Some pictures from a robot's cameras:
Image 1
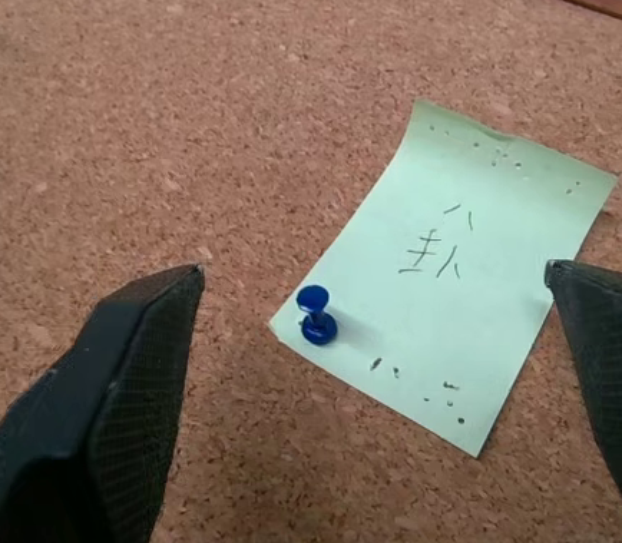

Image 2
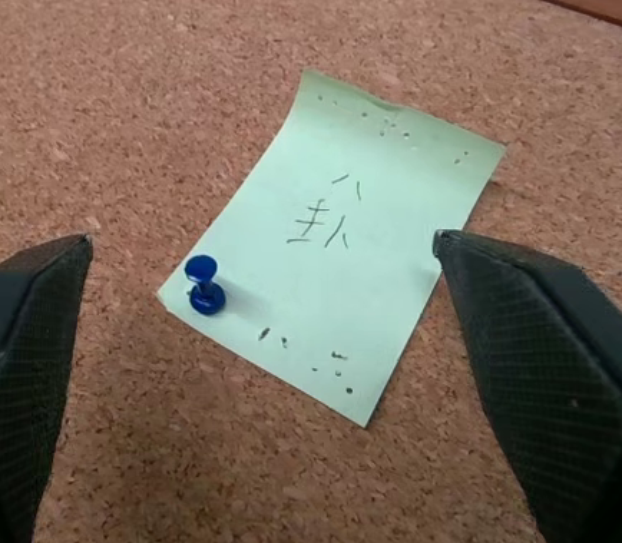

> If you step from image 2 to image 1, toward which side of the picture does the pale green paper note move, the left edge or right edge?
right edge
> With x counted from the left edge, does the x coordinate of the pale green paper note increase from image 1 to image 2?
no
